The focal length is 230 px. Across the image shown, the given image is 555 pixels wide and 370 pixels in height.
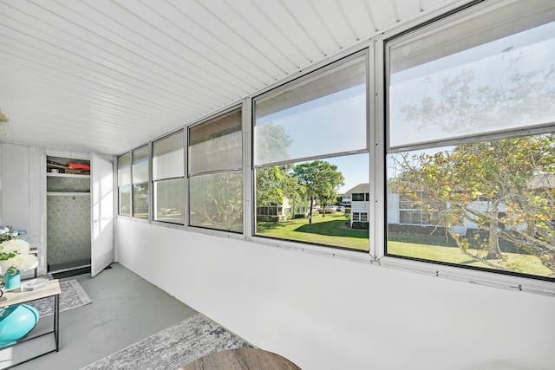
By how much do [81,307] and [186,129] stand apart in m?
2.83

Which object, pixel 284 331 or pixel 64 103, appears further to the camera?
pixel 64 103

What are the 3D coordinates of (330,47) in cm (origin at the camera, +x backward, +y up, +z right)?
(-172, 103, 40)

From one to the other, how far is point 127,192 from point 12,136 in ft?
6.16

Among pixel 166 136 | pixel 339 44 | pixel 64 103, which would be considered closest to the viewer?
pixel 339 44

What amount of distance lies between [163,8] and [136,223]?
163 inches

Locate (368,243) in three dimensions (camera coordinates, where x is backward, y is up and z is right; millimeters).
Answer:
(-1633, -416, 645)

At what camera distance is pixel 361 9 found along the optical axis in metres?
1.37

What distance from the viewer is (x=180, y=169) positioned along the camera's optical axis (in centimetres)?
345

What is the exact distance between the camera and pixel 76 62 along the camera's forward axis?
1.79 m

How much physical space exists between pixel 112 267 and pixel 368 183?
5.55 metres

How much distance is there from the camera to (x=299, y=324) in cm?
192

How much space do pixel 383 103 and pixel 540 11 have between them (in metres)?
0.78

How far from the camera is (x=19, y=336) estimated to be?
2232 millimetres

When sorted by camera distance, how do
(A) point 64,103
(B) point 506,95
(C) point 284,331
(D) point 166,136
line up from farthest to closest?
(D) point 166,136 > (A) point 64,103 > (C) point 284,331 > (B) point 506,95

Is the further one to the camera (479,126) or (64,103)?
(64,103)

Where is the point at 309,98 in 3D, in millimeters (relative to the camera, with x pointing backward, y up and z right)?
(-2062, 772, 282)

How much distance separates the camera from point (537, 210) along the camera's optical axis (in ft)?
3.72

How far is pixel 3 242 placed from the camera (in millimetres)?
2250

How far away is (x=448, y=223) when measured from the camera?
1.37 metres

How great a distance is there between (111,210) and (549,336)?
644 centimetres

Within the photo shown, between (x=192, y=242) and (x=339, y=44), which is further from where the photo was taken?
(x=192, y=242)

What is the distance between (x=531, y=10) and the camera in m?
1.18
